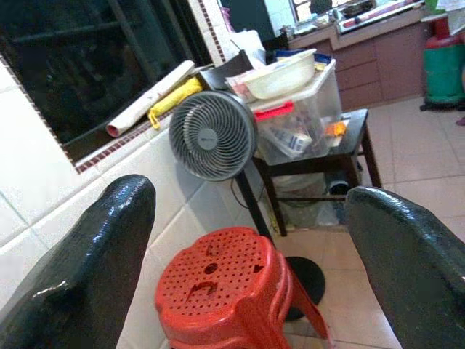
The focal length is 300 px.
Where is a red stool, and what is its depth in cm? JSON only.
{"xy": [228, 290], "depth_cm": 60.2}
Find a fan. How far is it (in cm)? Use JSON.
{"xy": [212, 126], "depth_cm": 78.2}
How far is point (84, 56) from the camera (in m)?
0.819
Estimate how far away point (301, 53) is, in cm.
104.5
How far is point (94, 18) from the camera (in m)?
0.856
